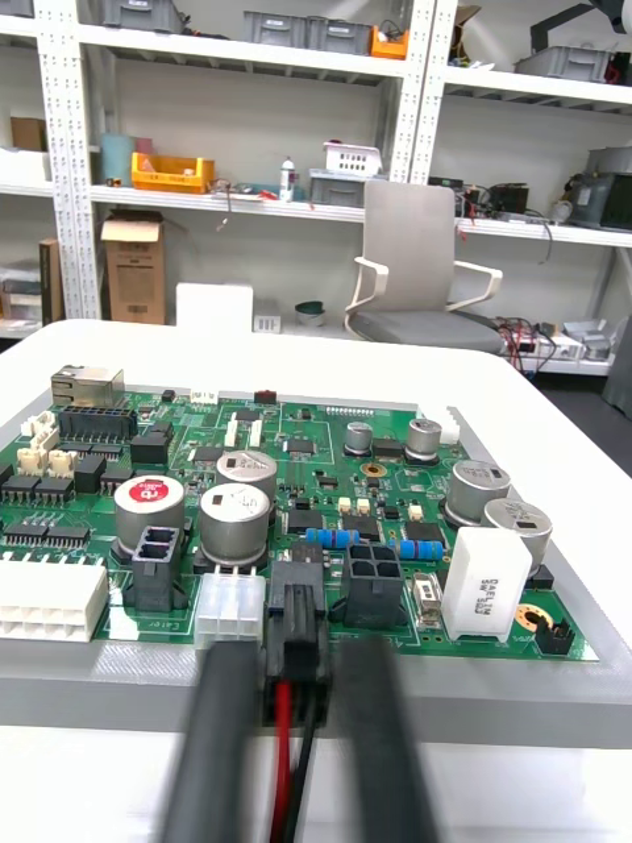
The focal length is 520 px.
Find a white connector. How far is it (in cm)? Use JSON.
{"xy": [235, 609], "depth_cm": 11.5}
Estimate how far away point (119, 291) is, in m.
2.405
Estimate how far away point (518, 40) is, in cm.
250.2
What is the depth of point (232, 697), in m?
0.091
